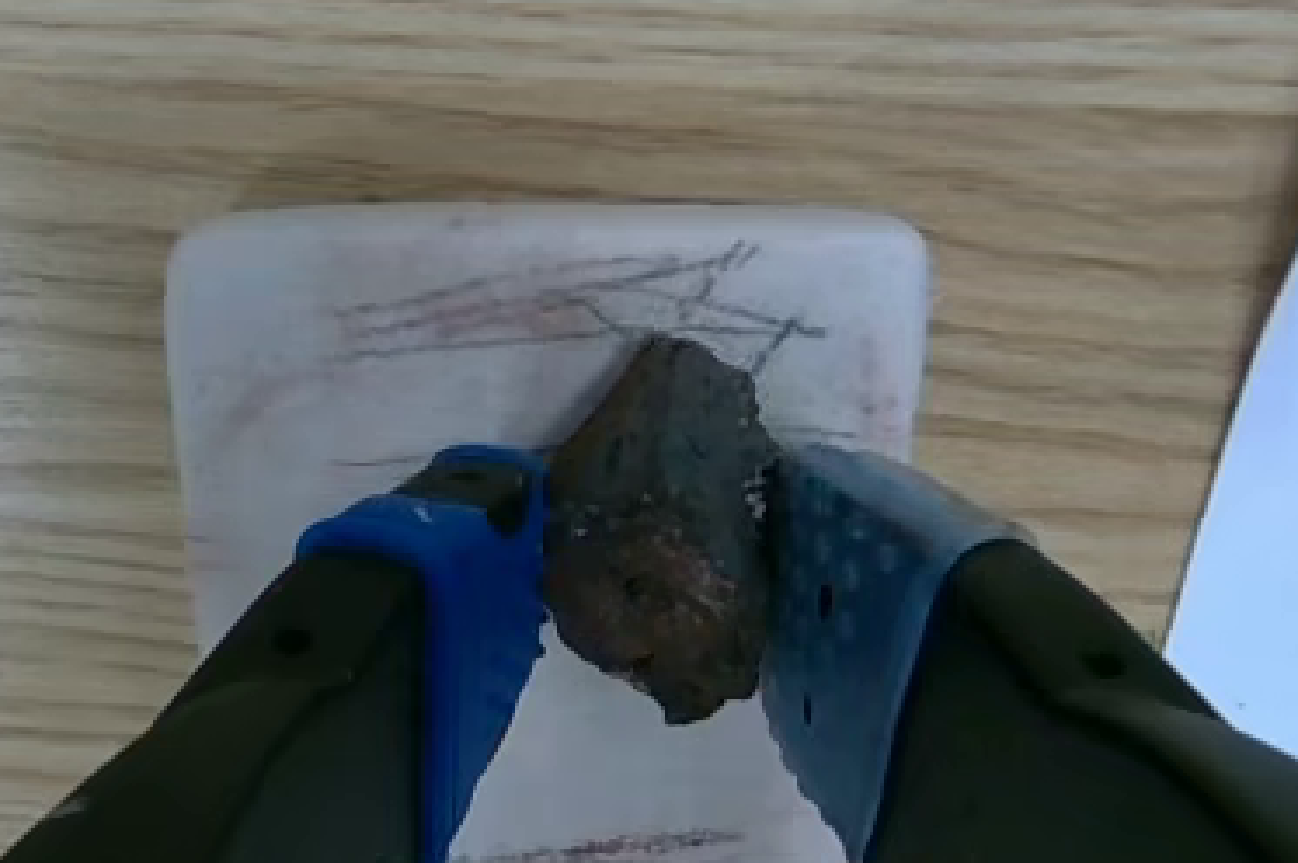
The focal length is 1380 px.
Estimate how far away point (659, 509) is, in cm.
12.3
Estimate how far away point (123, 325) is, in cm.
12.6
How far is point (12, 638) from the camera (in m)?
0.144
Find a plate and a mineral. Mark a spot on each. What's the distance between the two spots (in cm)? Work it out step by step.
Plate: pixel (287, 363), depth ≈ 11.2 cm
Mineral: pixel (659, 527), depth ≈ 12.4 cm
Offset in the image plane ≈ 3.5 cm
Depth offset = 12.4 − 11.2 = 1.2 cm
Total distance = √(offset in the image plane² + depth offset²) = √(3.5² + 1.2²) = 3.7 cm
